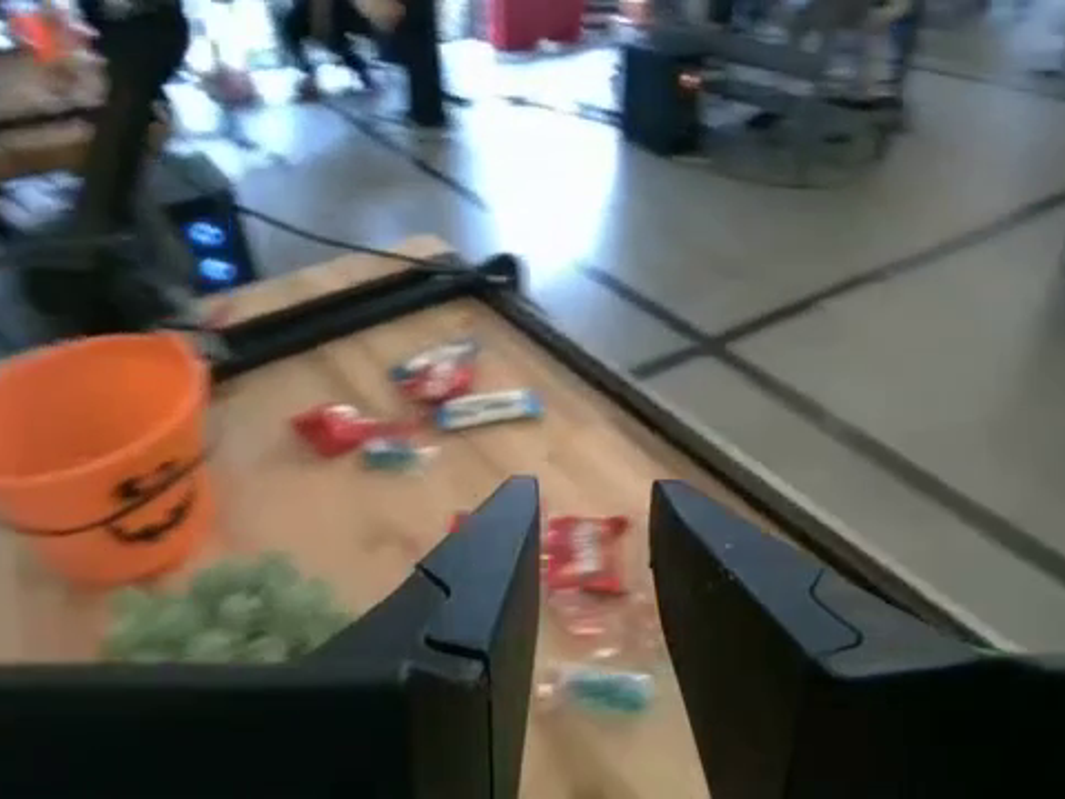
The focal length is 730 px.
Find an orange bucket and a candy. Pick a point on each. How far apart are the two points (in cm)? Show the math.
Orange bucket: at (67, 442), depth ≈ 46.7 cm
Candy: at (482, 409), depth ≈ 63.2 cm
Gap in the image plane ≈ 25.7 cm
Depth gap = 63.2 - 46.7 = 16.5 cm
Total distance = sqrt(gap in the image plane^2 + depth gap^2) = sqrt(25.7^2 + 16.5^2) = 30.5 cm
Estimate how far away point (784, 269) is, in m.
2.644
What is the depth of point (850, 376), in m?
2.144
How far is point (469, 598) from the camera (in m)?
0.068
